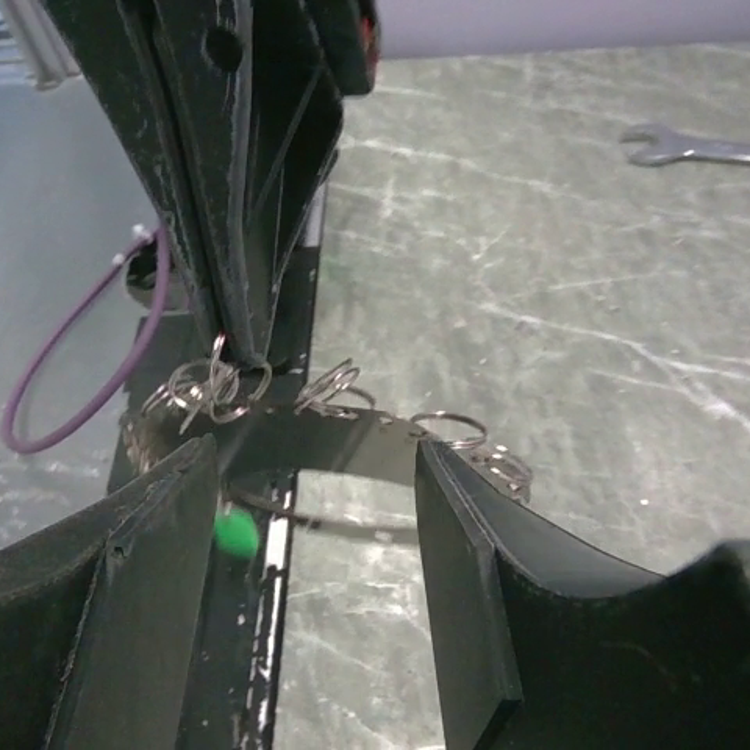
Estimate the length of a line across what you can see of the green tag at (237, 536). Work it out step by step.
Physical size ≈ 3.0 cm
Edges: (237, 508), (237, 558)
Size in pixels = 558 - 508 = 50 px
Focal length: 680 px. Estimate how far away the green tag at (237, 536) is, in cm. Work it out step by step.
Depth = focal length · physical size / size in pixels = 680 · 3.0 / 50 = 40.8 cm
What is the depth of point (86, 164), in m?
0.606
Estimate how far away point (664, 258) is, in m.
0.488
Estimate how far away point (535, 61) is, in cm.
63.3
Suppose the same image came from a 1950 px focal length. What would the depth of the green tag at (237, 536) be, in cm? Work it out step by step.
Depth = focal length · physical size / size in pixels = 1950 · 3.0 / 50 = 117.0 cm
